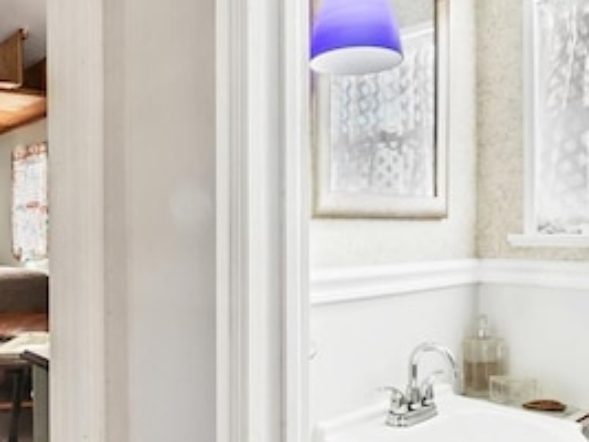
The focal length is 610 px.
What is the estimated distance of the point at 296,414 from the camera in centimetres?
72

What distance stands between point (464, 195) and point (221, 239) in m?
1.42

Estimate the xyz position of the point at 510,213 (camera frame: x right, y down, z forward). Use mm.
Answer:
(679, -22, 1937)

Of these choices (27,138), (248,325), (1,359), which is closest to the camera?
(248,325)

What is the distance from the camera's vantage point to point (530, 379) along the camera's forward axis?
1836 mm

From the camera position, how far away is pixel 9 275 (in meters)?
4.06

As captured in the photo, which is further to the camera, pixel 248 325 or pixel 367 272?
pixel 367 272

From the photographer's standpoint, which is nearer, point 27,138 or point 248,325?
point 248,325

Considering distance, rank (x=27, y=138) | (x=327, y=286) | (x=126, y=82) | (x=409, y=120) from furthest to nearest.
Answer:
1. (x=27, y=138)
2. (x=409, y=120)
3. (x=327, y=286)
4. (x=126, y=82)

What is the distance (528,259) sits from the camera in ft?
6.21

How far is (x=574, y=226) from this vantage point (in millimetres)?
1829

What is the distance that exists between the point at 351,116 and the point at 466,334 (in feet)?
2.71

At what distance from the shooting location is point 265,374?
695mm

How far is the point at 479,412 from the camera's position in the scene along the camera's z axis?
5.38ft

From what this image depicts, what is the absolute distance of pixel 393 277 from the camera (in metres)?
1.65

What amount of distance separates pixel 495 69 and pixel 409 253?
2.30 feet

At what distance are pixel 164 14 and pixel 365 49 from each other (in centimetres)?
52

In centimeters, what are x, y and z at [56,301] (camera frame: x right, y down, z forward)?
(-37, 13, 92)

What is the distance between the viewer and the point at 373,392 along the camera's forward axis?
1605mm

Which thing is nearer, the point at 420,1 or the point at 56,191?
the point at 56,191

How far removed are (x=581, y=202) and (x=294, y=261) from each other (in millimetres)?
1388

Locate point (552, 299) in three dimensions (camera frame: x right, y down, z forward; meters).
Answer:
(0.77, 0.24, 1.84)

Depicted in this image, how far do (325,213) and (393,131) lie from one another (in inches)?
14.3
